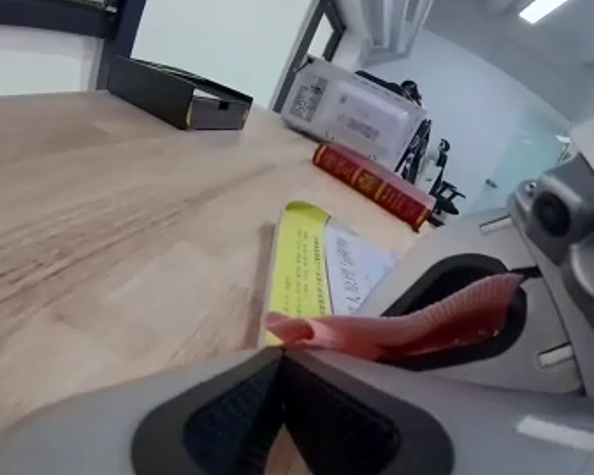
[INFO] 3D dist pixel column 427, row 150 to pixel column 413, row 291: 167.6 inches.
[INFO] 3D dist pixel column 204, row 36 to pixel column 296, row 69: 52.8 inches.
[INFO] 3D dist pixel column 180, row 53 to pixel column 166, row 132: 37.0 inches.
[INFO] camera depth of pixel column 413, row 291: 5.0 inches.
[INFO] nearest pick (pixel column 50, row 280, pixel column 180, row 53): Pixel column 50, row 280.
